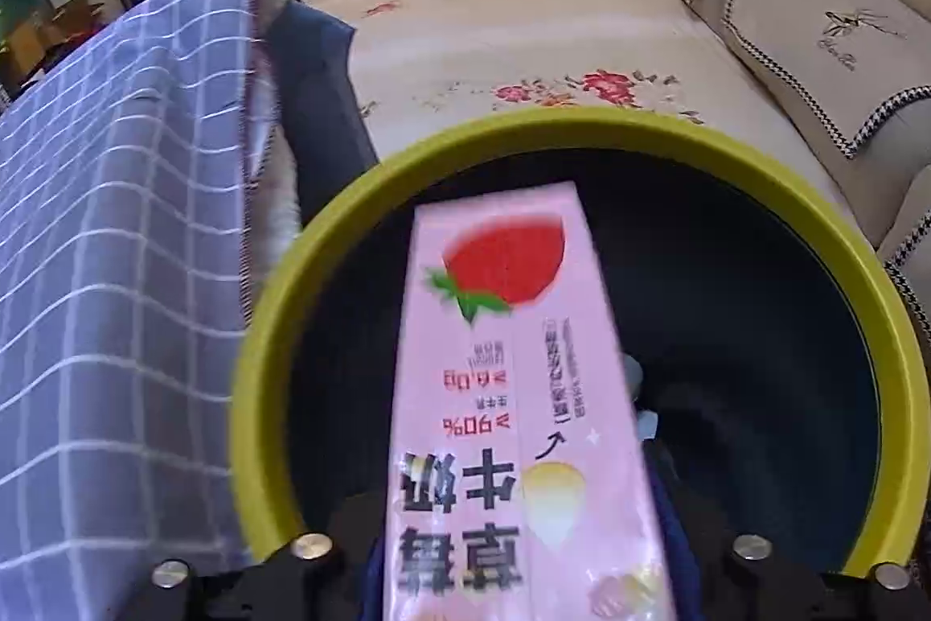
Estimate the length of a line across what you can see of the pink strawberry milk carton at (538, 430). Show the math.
Physical size: about 4.9 cm
Endpoints: (389, 453), (634, 416)
Size in pixels = sqrt((634 - 389)^2 + (453 - 416)^2) = 248 px
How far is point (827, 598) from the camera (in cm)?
6.4
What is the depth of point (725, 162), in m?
0.178
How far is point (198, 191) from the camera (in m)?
0.181
